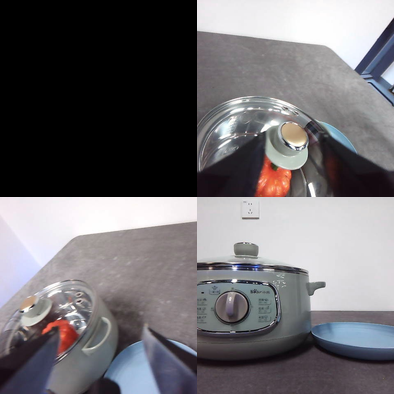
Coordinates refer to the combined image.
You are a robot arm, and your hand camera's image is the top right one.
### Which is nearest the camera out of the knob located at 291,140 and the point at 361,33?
The knob located at 291,140

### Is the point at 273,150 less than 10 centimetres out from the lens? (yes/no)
No

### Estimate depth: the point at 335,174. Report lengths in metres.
0.100 metres

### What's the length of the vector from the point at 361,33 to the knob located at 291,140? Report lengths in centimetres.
118.2 centimetres

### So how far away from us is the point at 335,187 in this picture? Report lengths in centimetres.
10.1 centimetres

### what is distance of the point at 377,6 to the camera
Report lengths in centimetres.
111.3 centimetres

